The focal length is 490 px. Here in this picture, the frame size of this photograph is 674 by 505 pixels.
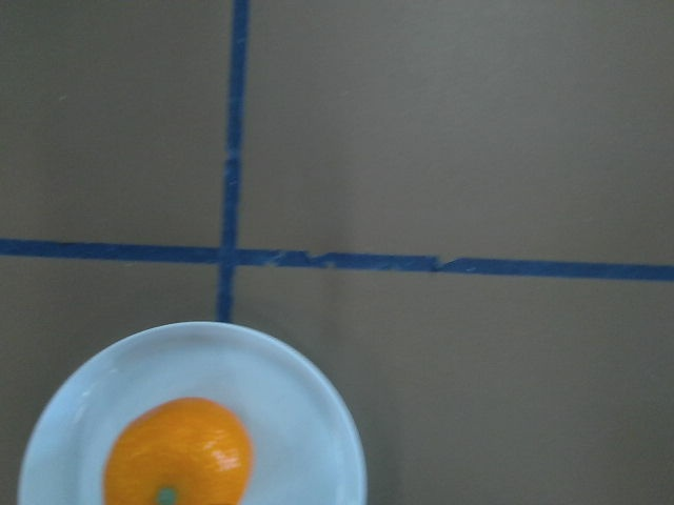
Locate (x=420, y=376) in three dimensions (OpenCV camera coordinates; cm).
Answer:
(5.0, 7.6, 29.6)

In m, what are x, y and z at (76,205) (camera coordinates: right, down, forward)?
(-0.156, -0.027, 0.291)

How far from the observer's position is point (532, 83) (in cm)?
30.4

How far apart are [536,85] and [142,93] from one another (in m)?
0.24

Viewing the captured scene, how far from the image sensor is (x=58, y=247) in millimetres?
289

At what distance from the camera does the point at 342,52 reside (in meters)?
0.30

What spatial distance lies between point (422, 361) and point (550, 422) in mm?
87

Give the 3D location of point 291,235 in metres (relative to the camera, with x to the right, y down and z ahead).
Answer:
(-0.029, -0.010, 0.295)

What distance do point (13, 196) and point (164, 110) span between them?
0.10 metres

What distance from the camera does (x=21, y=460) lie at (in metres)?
0.28

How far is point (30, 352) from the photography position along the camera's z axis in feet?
0.94

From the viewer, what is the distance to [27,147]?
0.29 meters

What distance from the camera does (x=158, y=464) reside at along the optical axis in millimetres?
230

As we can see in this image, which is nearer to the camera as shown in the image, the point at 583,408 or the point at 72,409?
the point at 72,409

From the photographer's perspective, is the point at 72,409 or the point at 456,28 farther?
the point at 456,28

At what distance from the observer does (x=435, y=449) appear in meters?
0.29

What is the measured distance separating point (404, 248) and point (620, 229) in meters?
0.14

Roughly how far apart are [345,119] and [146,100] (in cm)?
12.1

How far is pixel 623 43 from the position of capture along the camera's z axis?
1.006 feet

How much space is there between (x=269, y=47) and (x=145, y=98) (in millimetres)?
81
